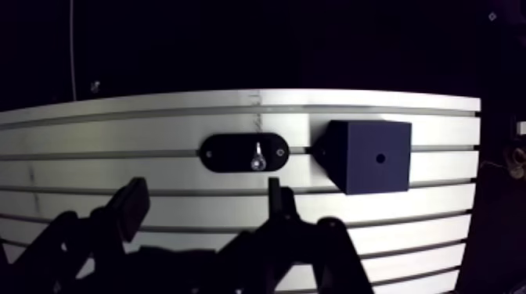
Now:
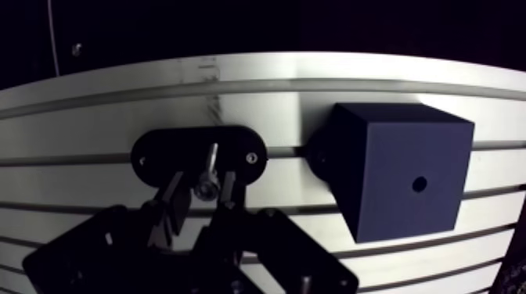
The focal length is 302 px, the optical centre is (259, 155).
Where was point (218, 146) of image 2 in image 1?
[260, 144]
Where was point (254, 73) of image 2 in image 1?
[282, 101]
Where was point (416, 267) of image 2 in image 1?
[392, 239]
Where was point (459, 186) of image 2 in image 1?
[406, 161]
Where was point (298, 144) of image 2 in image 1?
[308, 145]
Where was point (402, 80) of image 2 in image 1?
[371, 105]
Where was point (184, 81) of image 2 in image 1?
[239, 104]
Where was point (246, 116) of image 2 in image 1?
[276, 127]
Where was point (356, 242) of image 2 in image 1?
[346, 194]
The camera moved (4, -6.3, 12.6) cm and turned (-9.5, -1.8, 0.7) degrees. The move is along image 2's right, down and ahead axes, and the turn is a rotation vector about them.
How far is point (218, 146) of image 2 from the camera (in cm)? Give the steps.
Match in image 1: (260, 144)
Lens distortion: small
With the camera's turn undone = (260, 144) rotated by (9.5, 1.8, -0.7) degrees = (269, 93)
Disparity in y = 93 − 146 = -53 px
Pixels from centre = 93 − 155 = -62 px
Depth = (focal length × move down − pixels from centre × move ahead) ÷ disparity = (302 × (-6.3) − (-62) × 12.6) ÷ (-53) = (-1902.6 − (-781.2)) ÷ (-53) = -1121.4 ÷ (-53) = 21.2 cm
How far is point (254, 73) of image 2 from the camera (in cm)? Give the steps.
Match in image 1: (282, 101)
Lens distortion: small
With the camera's turn undone = (282, 101) rotated by (9.5, 1.8, -0.7) degrees = (292, 47)
Disparity in x = 292 − 254 = 38 px
Pixels from centre = 292 − 259 = 33 px
Depth = (focal length × move right − pixels from centre × move ahead) ÷ disparity = (302 × 4 − 33 × 12.6) ÷ 38 = (1208 − 415.8) ÷ 38 = 792.2 ÷ 38 = 20.8 cm
